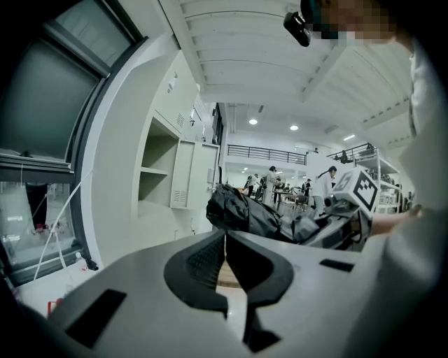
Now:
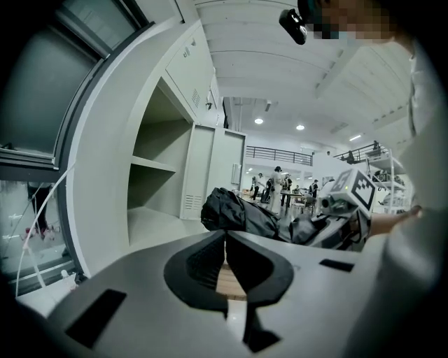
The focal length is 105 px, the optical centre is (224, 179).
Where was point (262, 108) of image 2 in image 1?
[256, 109]
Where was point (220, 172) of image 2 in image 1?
[199, 174]
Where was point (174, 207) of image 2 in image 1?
[166, 199]
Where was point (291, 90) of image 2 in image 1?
[279, 94]
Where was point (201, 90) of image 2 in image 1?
[185, 112]
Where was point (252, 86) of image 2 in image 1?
[241, 91]
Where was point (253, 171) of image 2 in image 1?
[249, 171]
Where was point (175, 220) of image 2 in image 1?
[166, 209]
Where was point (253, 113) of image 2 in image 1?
[248, 114]
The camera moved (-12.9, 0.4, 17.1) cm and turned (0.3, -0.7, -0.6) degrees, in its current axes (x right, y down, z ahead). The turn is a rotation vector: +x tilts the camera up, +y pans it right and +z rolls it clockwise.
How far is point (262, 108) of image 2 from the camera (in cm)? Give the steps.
Same point in image 1: (256, 109)
Lens distortion: too large to triangulate
Depth by eye ~ 410.9 cm
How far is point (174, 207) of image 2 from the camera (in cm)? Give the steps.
Same point in image 1: (166, 199)
Lens distortion: small
Without the rotation = (166, 199) rotated by (-0.3, 0.7, 0.6) degrees = (167, 199)
Disparity in y = 199 - 207 = -8 px, too small to triangulate
Depth by eye ~ 43.0 cm
